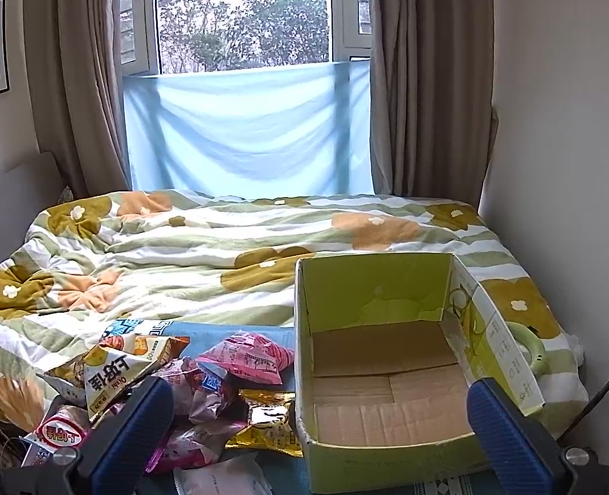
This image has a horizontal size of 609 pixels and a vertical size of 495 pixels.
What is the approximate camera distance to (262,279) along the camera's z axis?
3.129 ft

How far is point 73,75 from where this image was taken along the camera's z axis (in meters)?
1.184

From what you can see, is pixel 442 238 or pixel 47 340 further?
pixel 442 238

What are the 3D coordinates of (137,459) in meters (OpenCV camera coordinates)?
(-0.048, 0.057, 0.076)

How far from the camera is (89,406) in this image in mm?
320

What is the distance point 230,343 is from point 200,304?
0.490 metres

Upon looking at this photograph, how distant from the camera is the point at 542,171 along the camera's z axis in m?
0.978

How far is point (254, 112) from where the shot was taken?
1.540 m

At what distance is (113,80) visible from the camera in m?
1.290

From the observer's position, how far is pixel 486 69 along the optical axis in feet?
3.921

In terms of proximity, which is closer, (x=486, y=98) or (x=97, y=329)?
(x=97, y=329)

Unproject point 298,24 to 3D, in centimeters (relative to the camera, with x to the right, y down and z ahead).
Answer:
(-3.9, -102.3, 136.4)

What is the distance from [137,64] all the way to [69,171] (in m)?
0.614

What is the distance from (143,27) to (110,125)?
1.669 ft

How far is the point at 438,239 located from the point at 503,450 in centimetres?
110.6

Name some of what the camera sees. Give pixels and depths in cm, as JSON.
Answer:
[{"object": "pale pink packet", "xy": [224, 489], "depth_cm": 29.6}]

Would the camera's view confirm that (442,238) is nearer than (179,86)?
Yes

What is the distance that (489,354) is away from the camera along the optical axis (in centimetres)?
38.3
